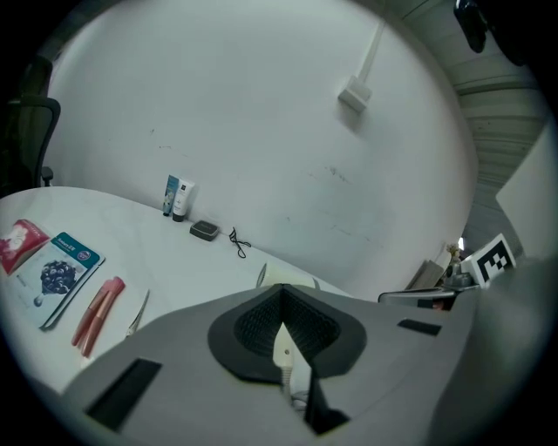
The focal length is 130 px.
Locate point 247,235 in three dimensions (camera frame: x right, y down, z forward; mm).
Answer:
(-98, 44, 389)

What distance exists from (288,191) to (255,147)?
149mm

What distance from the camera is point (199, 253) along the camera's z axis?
10.29 inches

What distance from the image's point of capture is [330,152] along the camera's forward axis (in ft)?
1.13

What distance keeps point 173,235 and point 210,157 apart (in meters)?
0.22

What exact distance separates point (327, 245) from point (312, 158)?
0.28 metres

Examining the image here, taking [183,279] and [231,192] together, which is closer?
[183,279]

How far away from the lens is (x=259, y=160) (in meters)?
0.33

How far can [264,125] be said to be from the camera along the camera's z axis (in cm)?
30.3

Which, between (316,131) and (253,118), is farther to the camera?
(316,131)

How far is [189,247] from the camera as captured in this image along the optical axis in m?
0.26

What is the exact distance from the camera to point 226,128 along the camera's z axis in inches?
11.52

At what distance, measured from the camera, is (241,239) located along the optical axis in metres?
0.39

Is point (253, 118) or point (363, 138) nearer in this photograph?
point (253, 118)

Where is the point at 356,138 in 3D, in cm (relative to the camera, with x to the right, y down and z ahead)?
(24.0, -25.8, 33.9)

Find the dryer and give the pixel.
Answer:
(300, 281)

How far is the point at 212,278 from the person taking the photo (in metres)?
0.22

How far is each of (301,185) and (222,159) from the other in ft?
0.75
